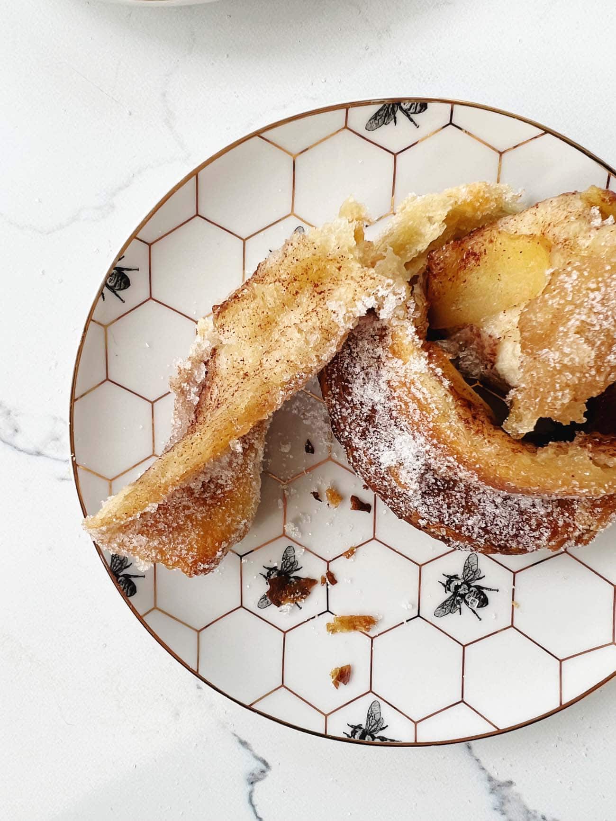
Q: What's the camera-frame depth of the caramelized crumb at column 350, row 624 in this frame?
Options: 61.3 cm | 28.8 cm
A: 28.8 cm
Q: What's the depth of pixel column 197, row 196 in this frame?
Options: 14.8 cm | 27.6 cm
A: 27.6 cm
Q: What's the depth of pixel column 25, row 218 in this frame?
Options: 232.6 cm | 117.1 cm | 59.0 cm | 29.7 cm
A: 29.7 cm
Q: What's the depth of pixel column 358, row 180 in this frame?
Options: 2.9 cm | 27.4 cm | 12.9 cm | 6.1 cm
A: 27.4 cm
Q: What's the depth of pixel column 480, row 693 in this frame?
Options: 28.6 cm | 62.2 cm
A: 28.6 cm
